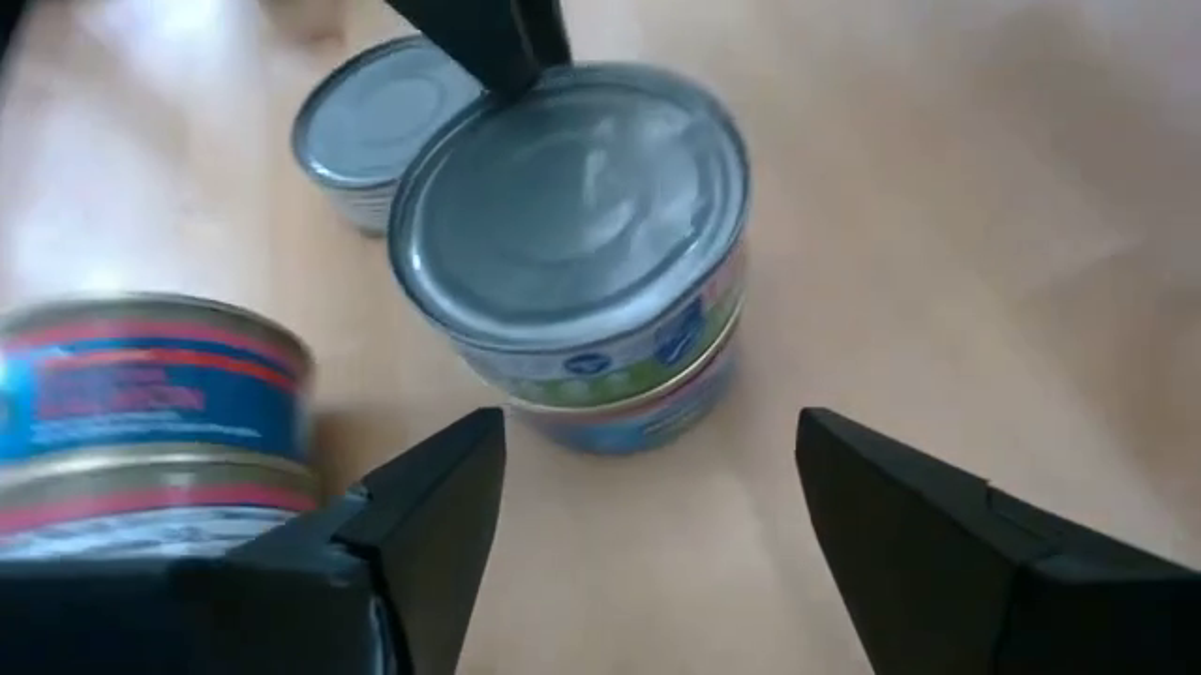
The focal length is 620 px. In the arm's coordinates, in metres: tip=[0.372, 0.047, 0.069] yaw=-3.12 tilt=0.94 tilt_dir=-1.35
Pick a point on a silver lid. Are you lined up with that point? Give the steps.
Silver lid: at (571, 179)
Spot straight below the gripper: (701, 546)
Offset right in the image ≈ -0.017 m
Offset up in the image ≈ 0.069 m
Image right, in the arm's axes = (cos(yaw), sin(yaw)) = (cos(-3.12), sin(-3.12)) = (-1.000, -0.022)
Image up, in the arm's axes = (-sin(yaw), cos(yaw)) = (0.022, -1.000)
Move = offset right × image right + offset up × image up = -0.017 × (-1.000, -0.022) + 0.069 × (0.022, -1.000) = (0.019, -0.069) m
Goal = tip + move = (0.372, 0.047) + (0.019, -0.069) = (0.391, -0.022) m
Distance to move = √(0.019² + (-0.069)²) = 0.072 m
Lined up (within 0.02 m)? 0.072 ≥ 0.02, so no
